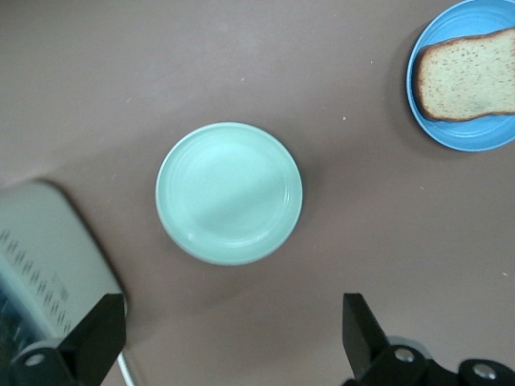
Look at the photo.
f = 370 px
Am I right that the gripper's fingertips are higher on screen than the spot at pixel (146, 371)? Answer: Yes.
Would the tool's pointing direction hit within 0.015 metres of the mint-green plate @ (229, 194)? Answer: No.
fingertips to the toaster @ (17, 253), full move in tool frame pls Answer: The gripper should go 0.240 metres left, 0.053 metres down and 0.212 metres forward.
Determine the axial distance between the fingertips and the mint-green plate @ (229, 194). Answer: About 0.356 metres along the axis.
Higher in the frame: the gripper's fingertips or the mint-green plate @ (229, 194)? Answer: In the frame, the mint-green plate @ (229, 194) appears higher than the gripper's fingertips.
